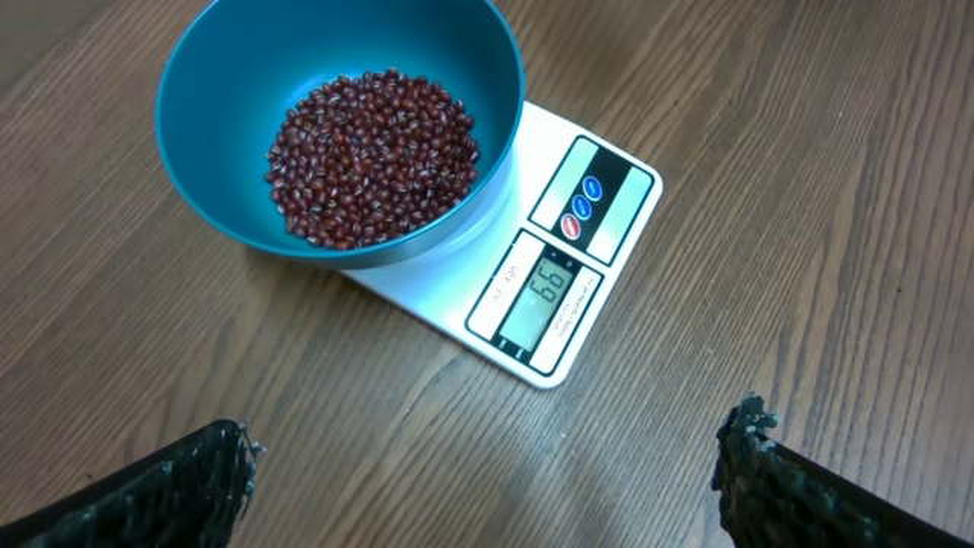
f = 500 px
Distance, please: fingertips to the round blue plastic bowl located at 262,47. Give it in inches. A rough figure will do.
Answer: 10 in
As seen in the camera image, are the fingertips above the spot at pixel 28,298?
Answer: No
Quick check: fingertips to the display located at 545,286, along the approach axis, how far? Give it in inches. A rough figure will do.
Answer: 7 in
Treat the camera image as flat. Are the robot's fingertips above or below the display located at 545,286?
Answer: Below
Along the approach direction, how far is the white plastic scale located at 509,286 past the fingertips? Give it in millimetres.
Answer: 176 mm
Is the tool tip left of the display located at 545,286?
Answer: Yes
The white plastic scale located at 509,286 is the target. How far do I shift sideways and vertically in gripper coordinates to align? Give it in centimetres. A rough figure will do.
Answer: Right 1 cm; down 6 cm
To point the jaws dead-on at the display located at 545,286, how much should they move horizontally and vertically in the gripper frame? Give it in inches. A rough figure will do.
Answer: Right 1 in; down 2 in
